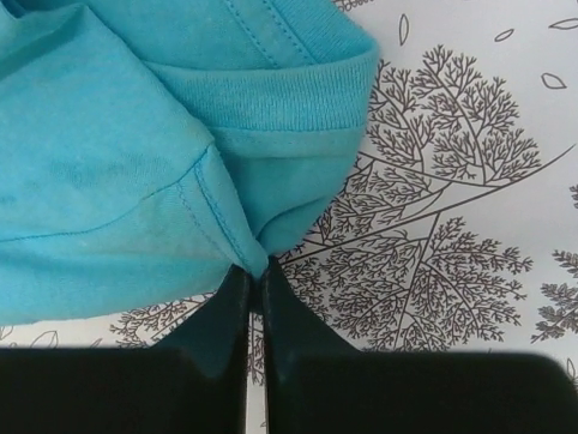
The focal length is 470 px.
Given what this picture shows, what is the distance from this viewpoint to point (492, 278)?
0.152 metres

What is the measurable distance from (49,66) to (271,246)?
0.084 meters

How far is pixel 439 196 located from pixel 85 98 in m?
0.107

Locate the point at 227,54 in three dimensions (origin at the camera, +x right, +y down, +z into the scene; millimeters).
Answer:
(-17, -45, 129)

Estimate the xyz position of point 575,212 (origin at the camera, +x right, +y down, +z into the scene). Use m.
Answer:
(0.083, -0.001, 0.141)

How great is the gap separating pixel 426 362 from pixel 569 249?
0.440 feet

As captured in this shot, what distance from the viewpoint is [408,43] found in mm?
125

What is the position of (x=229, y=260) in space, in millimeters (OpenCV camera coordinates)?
(-19, 14, 146)

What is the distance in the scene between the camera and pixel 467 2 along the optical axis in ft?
0.394

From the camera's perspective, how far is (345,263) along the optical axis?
15.3 centimetres

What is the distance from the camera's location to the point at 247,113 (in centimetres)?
13.1

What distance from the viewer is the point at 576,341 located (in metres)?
0.159

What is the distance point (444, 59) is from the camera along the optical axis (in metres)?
0.126

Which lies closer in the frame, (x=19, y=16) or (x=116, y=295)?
(x=19, y=16)

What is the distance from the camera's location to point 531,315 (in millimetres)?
156

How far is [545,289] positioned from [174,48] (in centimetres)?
13.4

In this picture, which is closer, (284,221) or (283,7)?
(283,7)

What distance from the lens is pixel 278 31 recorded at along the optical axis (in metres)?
0.125

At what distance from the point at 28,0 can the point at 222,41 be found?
5.5cm

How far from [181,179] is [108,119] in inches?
1.08
